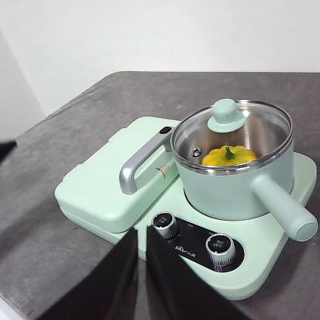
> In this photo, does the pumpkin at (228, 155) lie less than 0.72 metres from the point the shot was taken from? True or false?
true
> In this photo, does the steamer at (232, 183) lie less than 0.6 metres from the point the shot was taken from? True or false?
true
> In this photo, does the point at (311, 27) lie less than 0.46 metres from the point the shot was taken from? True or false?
false
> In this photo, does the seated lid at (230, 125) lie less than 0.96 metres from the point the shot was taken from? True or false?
true
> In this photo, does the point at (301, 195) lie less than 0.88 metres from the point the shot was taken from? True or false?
true
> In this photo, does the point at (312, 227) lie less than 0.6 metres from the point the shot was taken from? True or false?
true
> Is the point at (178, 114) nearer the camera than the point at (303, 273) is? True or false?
false
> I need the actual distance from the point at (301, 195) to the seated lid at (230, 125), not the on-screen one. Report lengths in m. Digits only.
0.136
